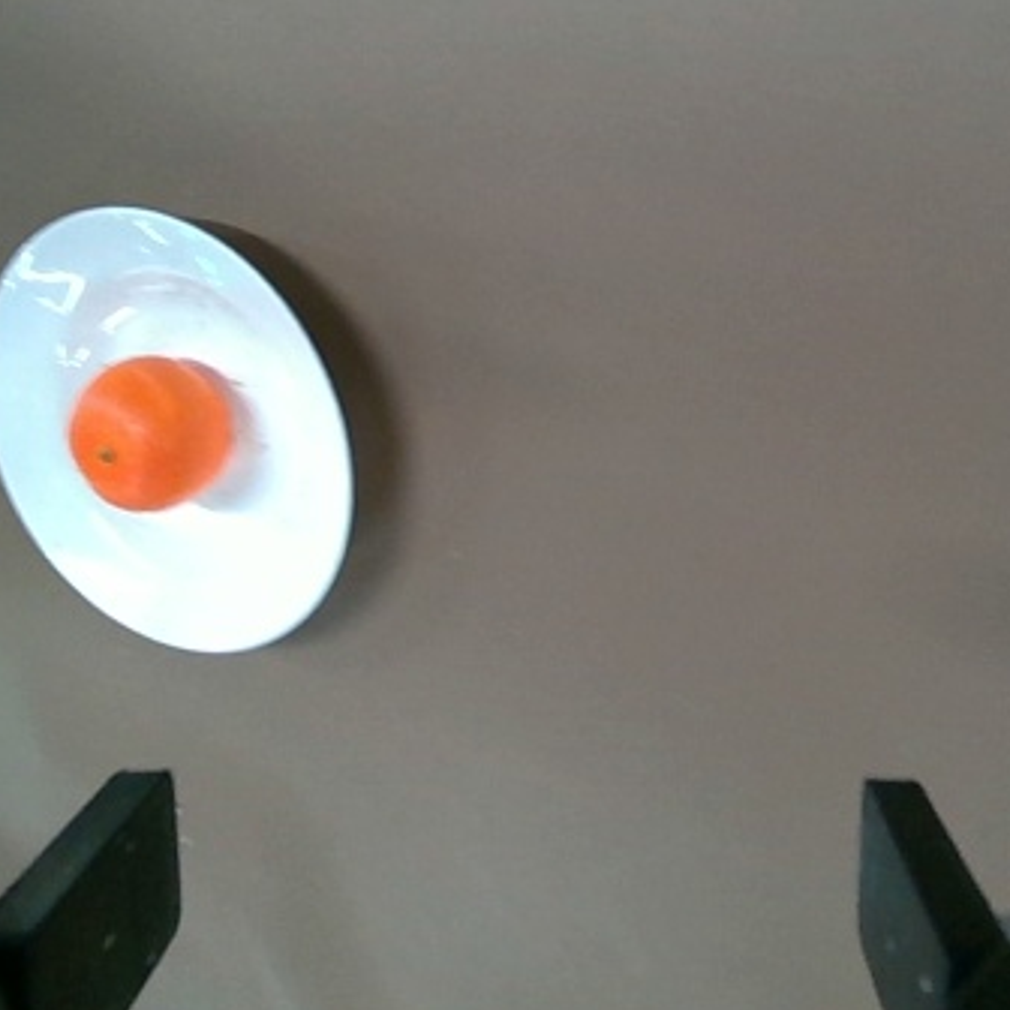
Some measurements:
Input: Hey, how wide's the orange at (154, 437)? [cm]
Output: 7.2 cm
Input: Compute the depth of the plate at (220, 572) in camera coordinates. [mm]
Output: 591 mm
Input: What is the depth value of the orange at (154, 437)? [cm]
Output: 53.0 cm
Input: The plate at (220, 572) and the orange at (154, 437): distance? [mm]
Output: 94 mm
